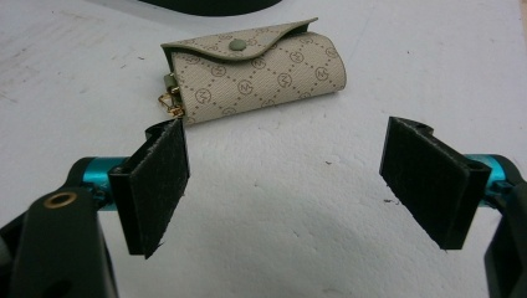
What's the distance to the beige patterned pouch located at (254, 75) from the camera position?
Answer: 15.6 centimetres
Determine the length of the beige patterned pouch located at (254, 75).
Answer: 10.7 centimetres
